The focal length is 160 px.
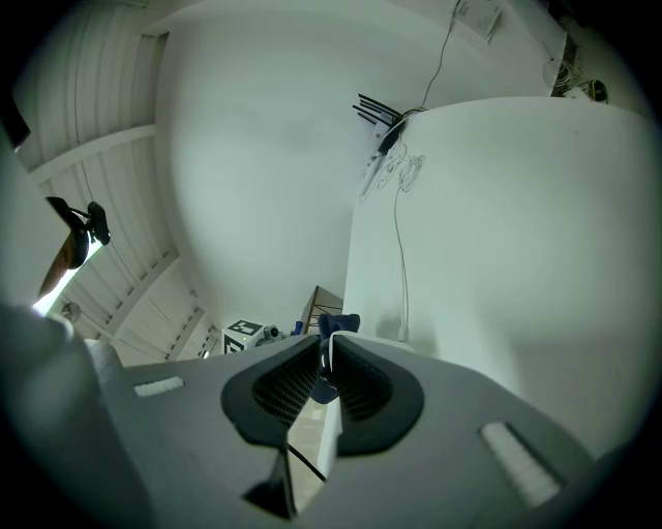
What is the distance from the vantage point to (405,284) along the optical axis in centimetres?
23.5

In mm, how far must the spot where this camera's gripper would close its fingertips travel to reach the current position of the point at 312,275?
1409

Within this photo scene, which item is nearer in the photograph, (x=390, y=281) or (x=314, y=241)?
(x=390, y=281)

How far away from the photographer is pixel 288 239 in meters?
1.273

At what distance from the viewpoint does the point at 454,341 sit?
0.387ft

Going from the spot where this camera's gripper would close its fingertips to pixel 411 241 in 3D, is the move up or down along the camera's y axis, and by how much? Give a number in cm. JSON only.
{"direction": "up", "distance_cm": 8.6}

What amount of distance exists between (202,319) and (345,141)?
4025 millimetres

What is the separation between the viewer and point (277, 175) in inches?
37.15

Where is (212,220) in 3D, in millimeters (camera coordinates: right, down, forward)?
(-1091, -362, 1241)

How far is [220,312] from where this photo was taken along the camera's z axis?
262.5 cm

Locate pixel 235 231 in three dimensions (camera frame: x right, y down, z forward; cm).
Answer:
(-85.8, -25.0, 129.3)

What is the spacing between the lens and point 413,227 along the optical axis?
27.0cm

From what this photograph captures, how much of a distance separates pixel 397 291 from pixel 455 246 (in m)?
0.122

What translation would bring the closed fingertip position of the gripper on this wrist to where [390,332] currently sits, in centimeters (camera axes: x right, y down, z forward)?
(10.5, 6.3, 11.9)

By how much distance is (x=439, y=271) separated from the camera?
0.177 metres

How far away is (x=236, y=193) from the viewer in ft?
3.460

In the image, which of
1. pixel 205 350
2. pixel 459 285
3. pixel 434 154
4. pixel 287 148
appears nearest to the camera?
pixel 459 285

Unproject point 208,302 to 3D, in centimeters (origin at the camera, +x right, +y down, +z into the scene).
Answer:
(-226.1, 81.0, 244.2)

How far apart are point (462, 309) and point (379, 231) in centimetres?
33.1

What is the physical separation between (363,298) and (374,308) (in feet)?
0.239

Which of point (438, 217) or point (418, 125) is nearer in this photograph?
point (438, 217)

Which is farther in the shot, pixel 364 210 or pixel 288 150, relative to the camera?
pixel 288 150

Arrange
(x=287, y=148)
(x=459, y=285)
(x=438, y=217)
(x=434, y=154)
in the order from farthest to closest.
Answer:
1. (x=287, y=148)
2. (x=434, y=154)
3. (x=438, y=217)
4. (x=459, y=285)

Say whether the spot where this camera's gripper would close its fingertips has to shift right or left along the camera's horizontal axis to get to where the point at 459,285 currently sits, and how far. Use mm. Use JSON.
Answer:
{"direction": "right", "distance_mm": 149}

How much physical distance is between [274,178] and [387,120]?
768mm

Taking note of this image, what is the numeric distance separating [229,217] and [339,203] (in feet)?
3.149

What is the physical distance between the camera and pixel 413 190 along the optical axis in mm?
309
